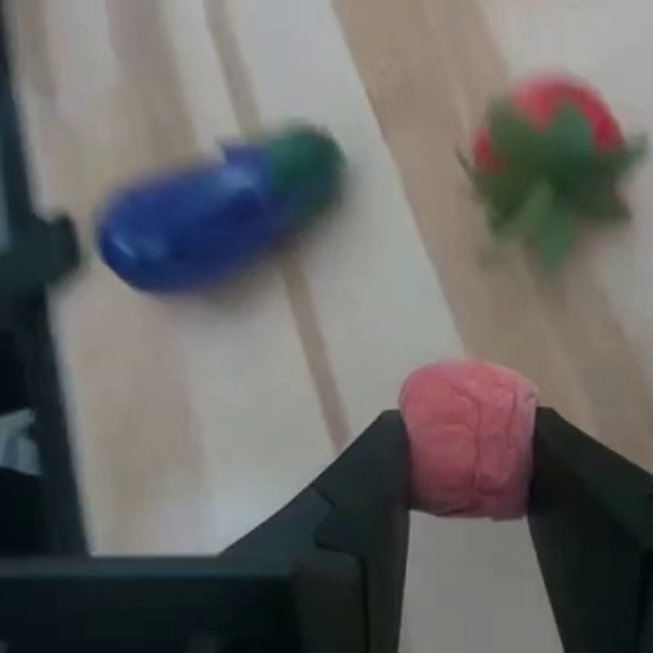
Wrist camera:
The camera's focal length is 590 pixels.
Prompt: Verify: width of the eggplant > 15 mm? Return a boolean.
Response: True

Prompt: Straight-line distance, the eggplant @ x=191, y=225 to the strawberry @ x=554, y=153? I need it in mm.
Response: 95 mm.

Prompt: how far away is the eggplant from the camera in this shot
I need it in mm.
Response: 156 mm.

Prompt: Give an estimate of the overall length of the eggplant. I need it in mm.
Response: 71 mm.

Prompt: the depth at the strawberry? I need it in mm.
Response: 115 mm.

